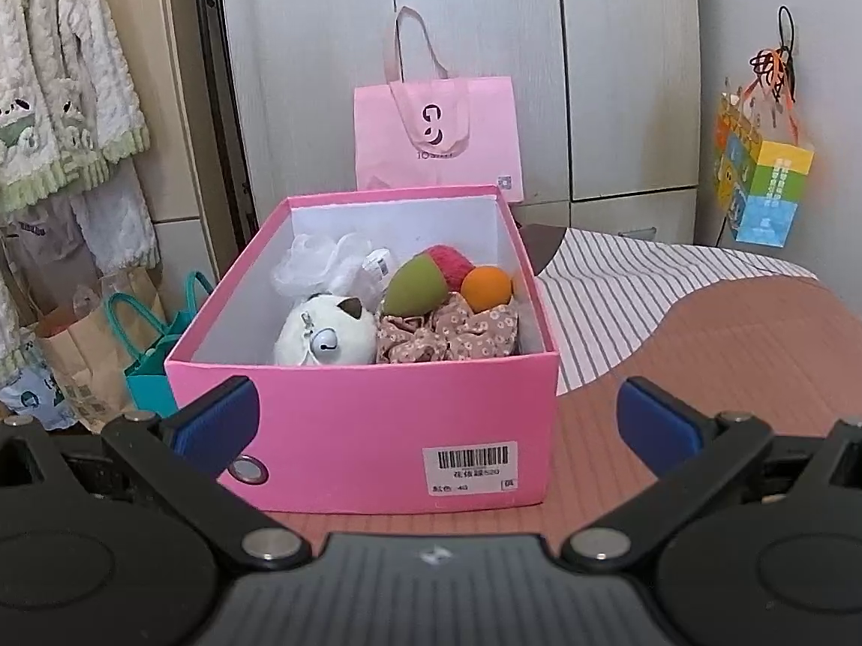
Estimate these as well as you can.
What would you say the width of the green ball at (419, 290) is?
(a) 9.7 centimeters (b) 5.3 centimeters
(b) 5.3 centimeters
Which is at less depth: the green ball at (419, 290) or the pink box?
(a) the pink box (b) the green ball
(a) the pink box
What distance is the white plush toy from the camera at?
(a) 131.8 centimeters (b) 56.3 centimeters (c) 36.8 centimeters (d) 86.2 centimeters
(c) 36.8 centimeters
